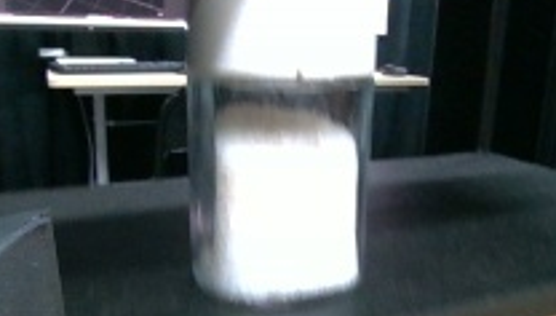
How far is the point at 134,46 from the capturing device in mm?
1994

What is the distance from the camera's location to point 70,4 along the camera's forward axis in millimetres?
1796

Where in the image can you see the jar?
(279,100)

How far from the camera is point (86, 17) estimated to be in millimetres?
1819

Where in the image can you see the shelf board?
(522, 207)

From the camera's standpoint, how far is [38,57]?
1917mm
